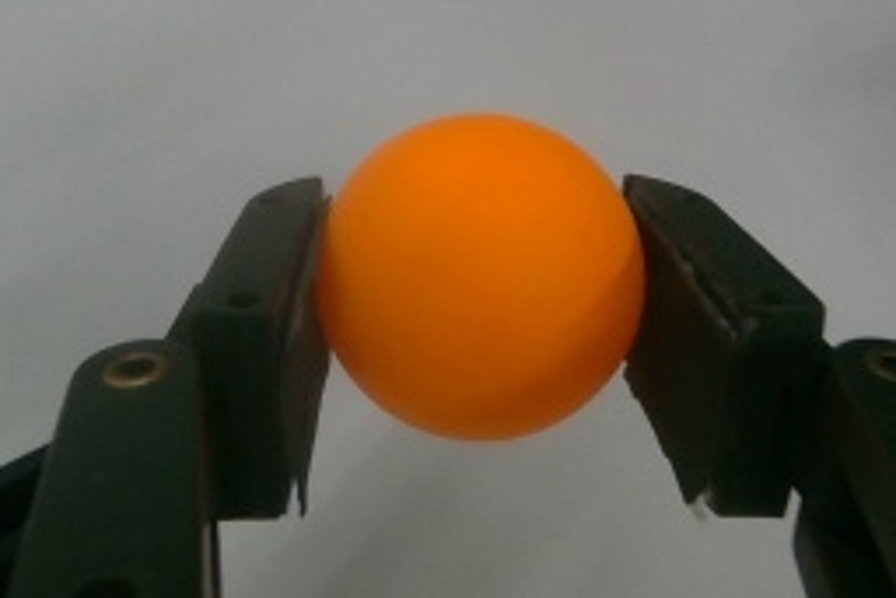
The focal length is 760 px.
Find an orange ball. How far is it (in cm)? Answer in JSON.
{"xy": [484, 260], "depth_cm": 6.7}
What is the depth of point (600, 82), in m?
0.250
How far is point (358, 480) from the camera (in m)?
0.159
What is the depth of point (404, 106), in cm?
22.4
